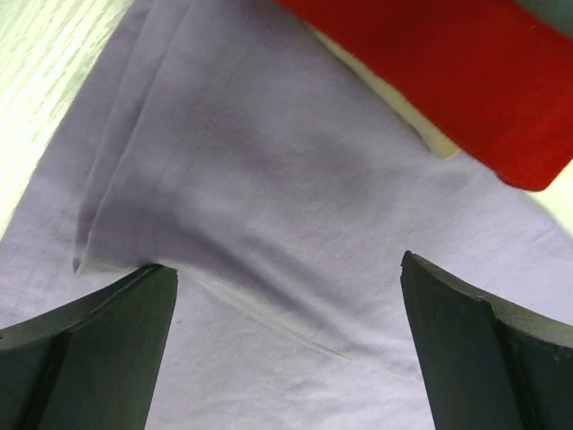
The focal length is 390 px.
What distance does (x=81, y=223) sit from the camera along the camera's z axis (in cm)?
13.7

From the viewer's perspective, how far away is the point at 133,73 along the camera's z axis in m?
0.119

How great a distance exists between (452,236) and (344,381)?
0.099 meters

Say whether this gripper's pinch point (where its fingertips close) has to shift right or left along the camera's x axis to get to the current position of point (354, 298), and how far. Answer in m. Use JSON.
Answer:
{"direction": "right", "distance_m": 0.032}

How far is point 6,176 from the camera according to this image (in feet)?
0.408

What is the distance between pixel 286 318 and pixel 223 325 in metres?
0.029

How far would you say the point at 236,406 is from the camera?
20.1 cm

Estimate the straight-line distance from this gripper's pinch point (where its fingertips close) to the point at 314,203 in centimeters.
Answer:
2.7

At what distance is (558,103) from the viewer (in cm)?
10.3

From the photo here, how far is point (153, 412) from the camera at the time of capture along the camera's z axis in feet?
0.619

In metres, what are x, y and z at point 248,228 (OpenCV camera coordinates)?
(-0.015, 0.005, 0.154)

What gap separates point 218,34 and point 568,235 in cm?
20.2

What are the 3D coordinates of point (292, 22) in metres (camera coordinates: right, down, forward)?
(0.002, -0.061, 0.122)

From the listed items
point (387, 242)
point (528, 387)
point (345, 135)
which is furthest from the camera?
point (387, 242)

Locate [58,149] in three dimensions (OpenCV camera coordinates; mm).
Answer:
(-72, -21, 124)

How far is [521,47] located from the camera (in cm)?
9.1

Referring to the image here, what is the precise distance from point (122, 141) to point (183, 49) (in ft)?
0.116

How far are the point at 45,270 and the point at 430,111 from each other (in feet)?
0.465

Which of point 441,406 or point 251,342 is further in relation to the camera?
point 251,342

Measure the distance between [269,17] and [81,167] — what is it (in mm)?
77

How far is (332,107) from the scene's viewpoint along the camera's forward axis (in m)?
0.139

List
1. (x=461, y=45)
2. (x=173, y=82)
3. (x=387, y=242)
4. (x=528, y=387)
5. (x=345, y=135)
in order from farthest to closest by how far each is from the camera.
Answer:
1. (x=387, y=242)
2. (x=345, y=135)
3. (x=173, y=82)
4. (x=461, y=45)
5. (x=528, y=387)

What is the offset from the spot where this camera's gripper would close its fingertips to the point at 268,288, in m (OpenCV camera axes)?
(-0.009, 0.013, 0.021)

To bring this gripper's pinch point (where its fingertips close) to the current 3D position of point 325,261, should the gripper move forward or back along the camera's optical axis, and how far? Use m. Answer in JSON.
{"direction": "forward", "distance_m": 0.022}

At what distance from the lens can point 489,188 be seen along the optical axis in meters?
0.175

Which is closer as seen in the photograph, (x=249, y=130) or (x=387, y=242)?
(x=249, y=130)

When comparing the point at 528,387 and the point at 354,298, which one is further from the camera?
the point at 354,298
